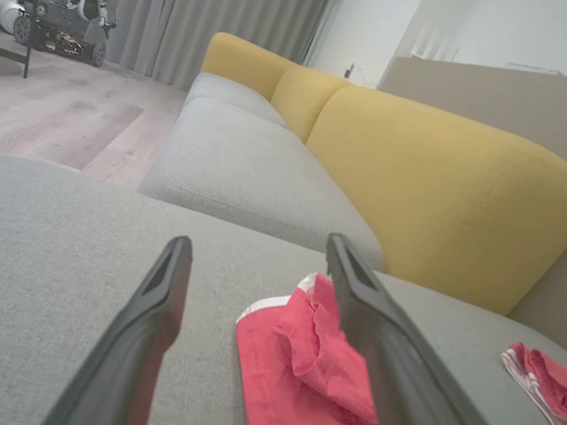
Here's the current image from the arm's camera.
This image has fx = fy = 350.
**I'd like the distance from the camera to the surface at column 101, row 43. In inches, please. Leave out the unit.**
113.8

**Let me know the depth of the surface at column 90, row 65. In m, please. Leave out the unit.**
2.815

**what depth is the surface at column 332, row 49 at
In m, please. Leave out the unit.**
2.872

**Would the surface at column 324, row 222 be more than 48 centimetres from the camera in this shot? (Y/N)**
Y

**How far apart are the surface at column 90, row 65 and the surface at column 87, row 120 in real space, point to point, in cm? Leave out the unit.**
156.0

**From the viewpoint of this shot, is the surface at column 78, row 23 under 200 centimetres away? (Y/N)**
N

